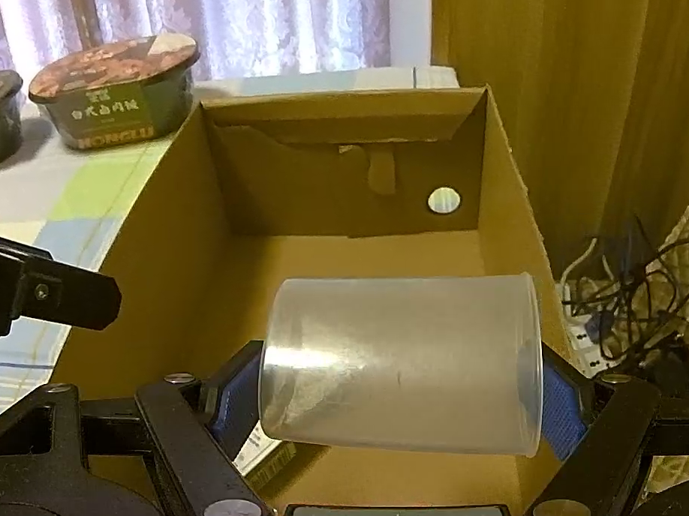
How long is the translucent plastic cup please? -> 6.5 centimeters
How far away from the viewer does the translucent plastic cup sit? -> 12.5 centimeters
